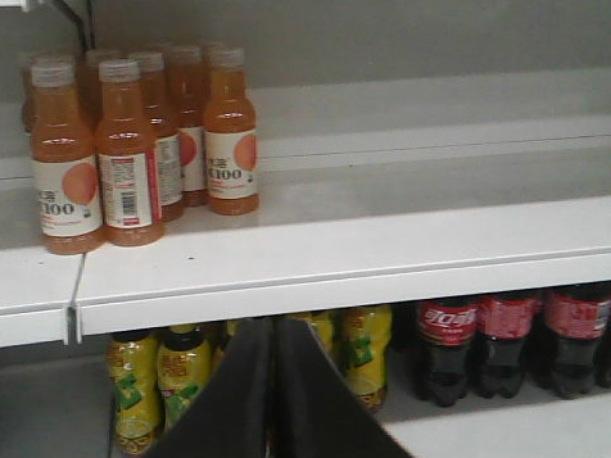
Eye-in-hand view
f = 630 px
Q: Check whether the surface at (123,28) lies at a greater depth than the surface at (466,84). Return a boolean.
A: False
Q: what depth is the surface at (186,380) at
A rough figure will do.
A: 74 centimetres
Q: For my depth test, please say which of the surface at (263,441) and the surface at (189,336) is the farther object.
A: The surface at (189,336)
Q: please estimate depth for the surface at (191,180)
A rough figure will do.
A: 79 centimetres
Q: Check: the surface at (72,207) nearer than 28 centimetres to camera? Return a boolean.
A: False
